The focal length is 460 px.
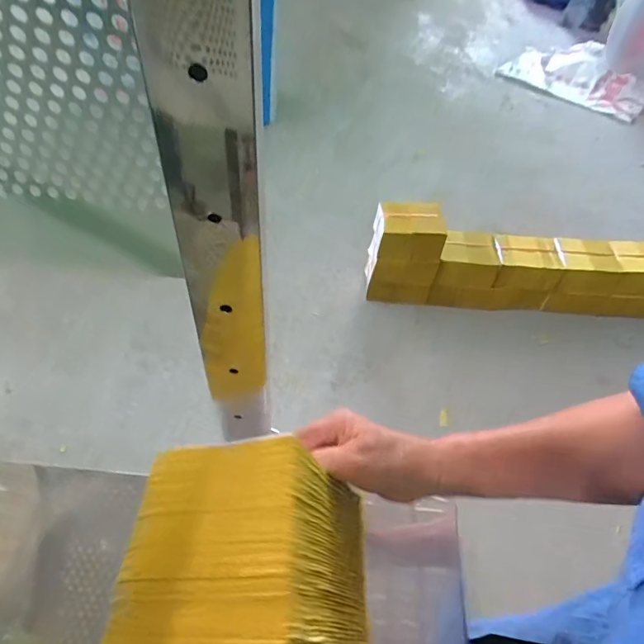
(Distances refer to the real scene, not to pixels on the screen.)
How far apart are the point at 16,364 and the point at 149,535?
1.270m

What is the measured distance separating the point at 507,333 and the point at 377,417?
61.8 cm

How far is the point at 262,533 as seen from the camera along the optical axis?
28.4 cm

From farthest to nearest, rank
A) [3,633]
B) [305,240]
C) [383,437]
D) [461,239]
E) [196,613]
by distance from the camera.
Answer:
[305,240]
[461,239]
[3,633]
[383,437]
[196,613]

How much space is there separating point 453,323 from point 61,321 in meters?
1.323

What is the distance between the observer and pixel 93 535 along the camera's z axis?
0.765 metres

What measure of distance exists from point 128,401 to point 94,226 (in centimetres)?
97.9

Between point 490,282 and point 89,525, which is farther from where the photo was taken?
point 490,282

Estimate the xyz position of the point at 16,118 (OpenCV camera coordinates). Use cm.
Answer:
(-29.0, -19.4, 43.8)

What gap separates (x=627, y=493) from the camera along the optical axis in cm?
36.9

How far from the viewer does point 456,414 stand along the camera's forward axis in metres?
1.572

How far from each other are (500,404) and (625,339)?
0.573 meters

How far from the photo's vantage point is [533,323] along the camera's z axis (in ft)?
5.783

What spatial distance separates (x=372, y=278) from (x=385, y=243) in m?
0.157

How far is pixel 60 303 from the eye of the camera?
144.8 centimetres

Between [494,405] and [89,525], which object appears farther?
[494,405]

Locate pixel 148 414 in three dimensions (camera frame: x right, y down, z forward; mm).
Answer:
(-528, 280, 1399)

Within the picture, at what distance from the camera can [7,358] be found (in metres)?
1.327

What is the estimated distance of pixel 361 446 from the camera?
0.358 meters

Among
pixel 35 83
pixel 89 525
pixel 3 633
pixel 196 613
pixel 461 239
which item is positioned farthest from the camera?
pixel 461 239

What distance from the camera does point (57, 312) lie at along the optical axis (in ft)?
4.709

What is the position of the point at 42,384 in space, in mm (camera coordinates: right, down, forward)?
(-803, 179, 1323)

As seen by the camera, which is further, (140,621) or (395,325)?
(395,325)
